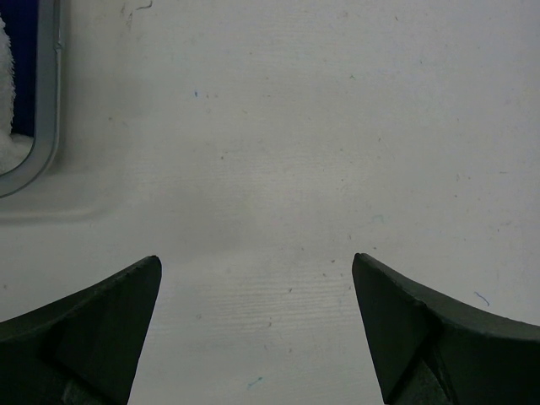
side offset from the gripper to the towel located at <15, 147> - 6 inches to the left
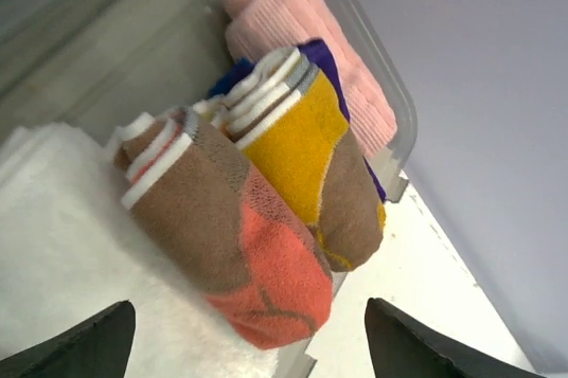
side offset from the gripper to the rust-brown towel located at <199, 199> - 1 inch to the left
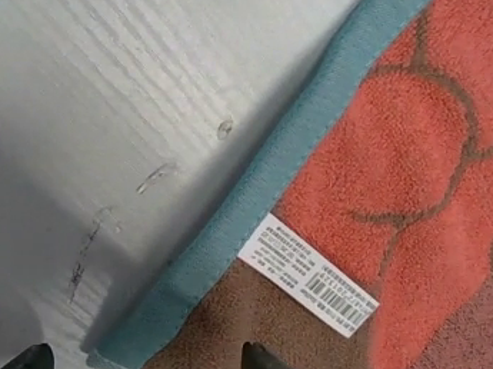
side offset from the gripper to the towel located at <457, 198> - 4 inches to the right
